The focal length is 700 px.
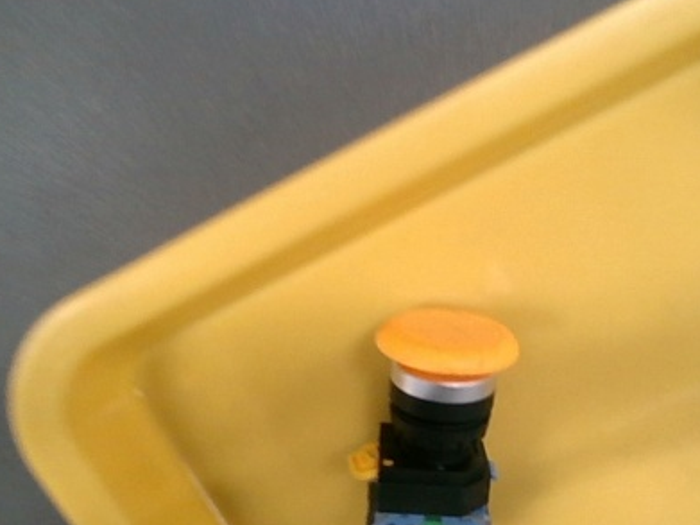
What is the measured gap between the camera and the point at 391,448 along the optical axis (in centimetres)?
19.0

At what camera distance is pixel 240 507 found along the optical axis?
0.22 m

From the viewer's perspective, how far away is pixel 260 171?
203 millimetres

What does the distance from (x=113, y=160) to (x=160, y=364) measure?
60 mm

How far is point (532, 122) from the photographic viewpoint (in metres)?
0.17

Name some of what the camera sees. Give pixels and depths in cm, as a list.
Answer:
- orange-capped switch [435,441]: 17.9 cm

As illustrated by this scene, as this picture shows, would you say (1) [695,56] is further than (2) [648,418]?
No

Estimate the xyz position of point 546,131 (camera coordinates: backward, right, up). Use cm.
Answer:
(-18.6, 5.3, 3.5)

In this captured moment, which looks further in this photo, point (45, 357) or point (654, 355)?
point (654, 355)

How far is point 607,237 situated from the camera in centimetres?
19.9

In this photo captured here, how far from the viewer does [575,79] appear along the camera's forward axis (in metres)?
0.16

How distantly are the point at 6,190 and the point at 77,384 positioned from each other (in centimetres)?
6.3

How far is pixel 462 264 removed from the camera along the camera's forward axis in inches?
7.95

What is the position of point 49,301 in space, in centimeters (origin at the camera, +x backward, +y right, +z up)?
(-21.2, -9.0, -1.2)

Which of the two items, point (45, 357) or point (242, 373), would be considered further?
point (242, 373)

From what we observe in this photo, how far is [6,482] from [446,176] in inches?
6.72

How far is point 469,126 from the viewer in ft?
0.55

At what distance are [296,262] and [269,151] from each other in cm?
3.3
